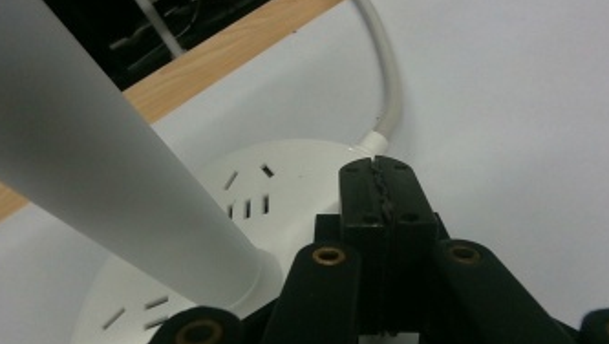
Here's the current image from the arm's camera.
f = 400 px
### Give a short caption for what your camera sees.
Black gripper over a round white power strip

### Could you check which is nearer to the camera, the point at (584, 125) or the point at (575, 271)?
the point at (575, 271)

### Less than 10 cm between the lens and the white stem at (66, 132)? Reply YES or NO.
YES

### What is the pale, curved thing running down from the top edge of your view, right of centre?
It is a pale grey or white cable.

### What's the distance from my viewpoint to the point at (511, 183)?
about 13.8 cm

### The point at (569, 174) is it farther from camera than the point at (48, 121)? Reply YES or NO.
YES

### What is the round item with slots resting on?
It is resting on a white surface.

